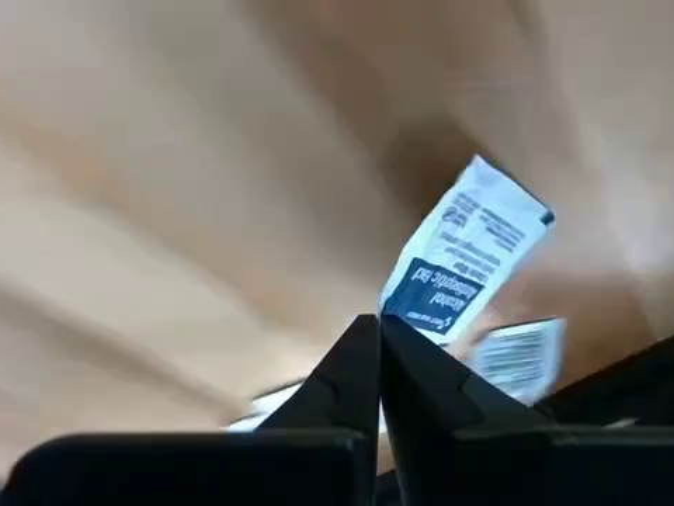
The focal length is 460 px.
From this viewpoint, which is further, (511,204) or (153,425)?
(153,425)

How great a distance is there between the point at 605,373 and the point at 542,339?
4.4cm

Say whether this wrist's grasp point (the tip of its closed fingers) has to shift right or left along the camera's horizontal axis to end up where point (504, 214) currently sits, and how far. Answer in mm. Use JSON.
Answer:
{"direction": "right", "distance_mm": 33}

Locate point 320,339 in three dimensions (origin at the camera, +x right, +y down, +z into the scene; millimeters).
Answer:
(-5, 28, 149)

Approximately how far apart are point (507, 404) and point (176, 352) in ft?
0.361

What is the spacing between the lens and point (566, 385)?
0.190 m

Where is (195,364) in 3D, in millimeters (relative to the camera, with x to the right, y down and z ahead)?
(-46, 36, 148)

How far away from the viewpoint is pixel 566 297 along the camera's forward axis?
0.152 m

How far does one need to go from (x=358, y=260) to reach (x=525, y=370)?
9.1 cm

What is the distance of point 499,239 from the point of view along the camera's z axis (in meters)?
0.124

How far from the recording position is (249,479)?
35mm

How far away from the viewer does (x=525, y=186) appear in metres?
0.120

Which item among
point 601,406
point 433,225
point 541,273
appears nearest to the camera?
point 433,225

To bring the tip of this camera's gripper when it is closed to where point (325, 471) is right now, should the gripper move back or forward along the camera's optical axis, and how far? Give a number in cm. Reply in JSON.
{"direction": "back", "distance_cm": 7.4}

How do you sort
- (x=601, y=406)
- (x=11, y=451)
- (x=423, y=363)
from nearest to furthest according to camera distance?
(x=423, y=363) < (x=11, y=451) < (x=601, y=406)

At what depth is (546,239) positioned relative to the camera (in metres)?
0.133

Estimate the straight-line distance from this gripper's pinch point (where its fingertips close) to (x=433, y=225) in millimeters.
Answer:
30

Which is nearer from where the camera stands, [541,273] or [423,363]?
[423,363]

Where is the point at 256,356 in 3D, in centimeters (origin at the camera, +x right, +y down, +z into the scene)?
(-2.7, 3.4, 15.0)

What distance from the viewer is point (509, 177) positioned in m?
0.117

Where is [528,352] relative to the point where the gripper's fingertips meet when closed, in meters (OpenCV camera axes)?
(0.060, 0.018, 0.059)

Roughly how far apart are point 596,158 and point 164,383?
147 millimetres

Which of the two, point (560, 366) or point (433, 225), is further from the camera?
point (560, 366)

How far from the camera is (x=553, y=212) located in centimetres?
12.7

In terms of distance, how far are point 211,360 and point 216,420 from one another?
3.5 cm

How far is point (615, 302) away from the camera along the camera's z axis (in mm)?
159

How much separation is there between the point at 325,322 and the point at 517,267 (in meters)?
0.061
